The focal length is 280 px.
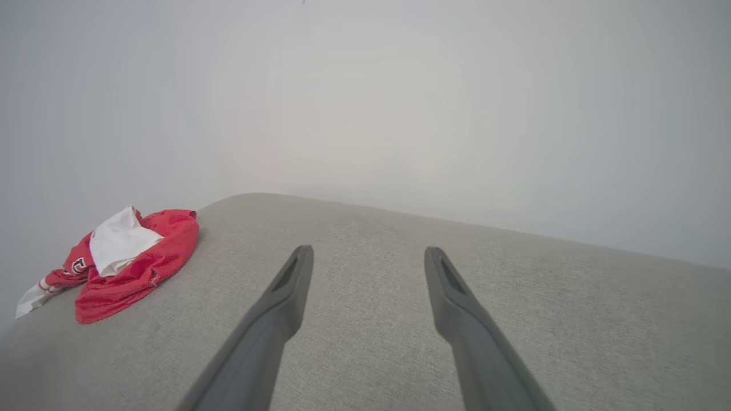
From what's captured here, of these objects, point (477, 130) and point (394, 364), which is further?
point (477, 130)

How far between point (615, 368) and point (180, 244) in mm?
503

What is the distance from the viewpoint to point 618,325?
0.780ft

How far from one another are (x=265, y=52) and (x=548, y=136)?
22.87 inches

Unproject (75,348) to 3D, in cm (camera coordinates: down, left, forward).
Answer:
(16.6, 33.1, 31.0)

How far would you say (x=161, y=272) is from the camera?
373 millimetres

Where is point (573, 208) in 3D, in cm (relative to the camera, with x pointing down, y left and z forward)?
(0.7, -35.6, 47.8)

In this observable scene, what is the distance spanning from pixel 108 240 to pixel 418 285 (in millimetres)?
438

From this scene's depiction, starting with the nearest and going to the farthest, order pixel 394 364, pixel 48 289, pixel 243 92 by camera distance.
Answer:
1. pixel 394 364
2. pixel 48 289
3. pixel 243 92

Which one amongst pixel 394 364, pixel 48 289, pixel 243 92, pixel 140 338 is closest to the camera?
pixel 394 364

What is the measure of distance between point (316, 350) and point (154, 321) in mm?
206

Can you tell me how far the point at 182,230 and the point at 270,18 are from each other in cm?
45.4

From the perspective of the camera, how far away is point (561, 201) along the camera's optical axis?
483 mm

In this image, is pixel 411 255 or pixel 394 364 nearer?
pixel 394 364

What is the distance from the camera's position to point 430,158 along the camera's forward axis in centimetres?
55.8

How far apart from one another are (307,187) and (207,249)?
0.34 metres

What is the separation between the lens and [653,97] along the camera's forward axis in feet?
1.21

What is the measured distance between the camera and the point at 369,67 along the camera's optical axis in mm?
530

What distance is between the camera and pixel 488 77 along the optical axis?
452 millimetres

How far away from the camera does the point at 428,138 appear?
543mm

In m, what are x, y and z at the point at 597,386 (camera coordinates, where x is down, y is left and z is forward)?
(0.132, -0.168, 0.197)

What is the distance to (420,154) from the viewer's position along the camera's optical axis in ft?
1.85

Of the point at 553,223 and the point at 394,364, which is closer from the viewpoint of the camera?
the point at 394,364
